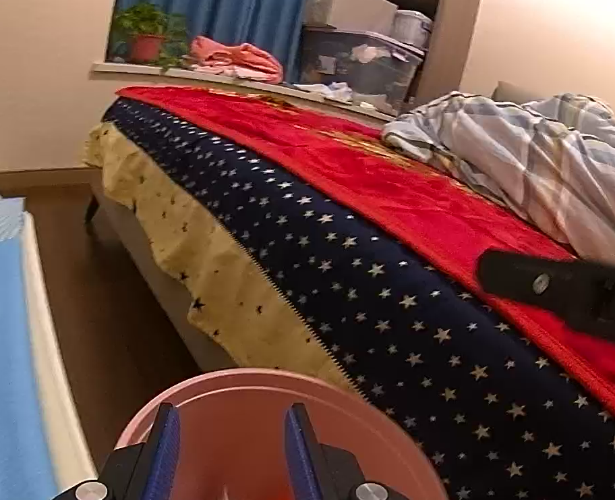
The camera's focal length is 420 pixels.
When the bed at (370,249) and point (293,92) are compared by camera distance, the farther is point (293,92).
Taking the pink trash bin at (397,465) as the reference, point (102,296) is farther away by 0.619m.
The picture puts point (257,35) at a depth of 2.260m.
Looking at point (287,1) and point (212,463), what sits nearer the lens is point (212,463).
